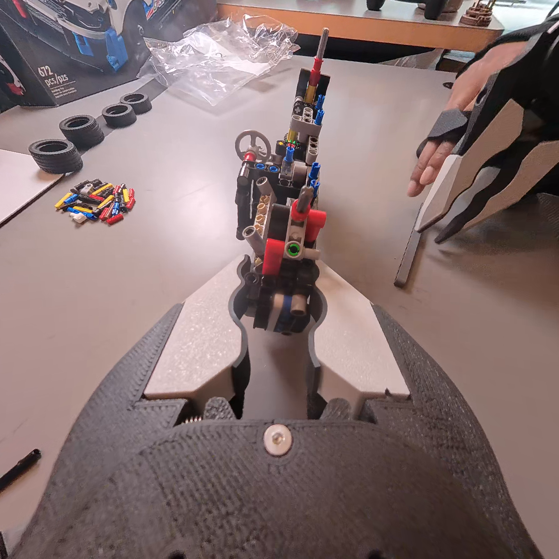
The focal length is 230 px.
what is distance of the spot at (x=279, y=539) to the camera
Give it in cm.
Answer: It's 3.8 cm away.
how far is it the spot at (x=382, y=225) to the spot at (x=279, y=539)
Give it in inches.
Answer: Estimated: 10.1 in.
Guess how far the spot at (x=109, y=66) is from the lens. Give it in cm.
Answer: Looks like 40.3 cm.
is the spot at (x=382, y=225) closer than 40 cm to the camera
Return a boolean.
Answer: true
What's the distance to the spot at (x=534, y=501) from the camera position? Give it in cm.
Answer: The spot at (x=534, y=501) sits about 13.2 cm away.
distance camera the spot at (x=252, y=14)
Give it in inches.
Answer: It's roughly 19.9 in from the lens.
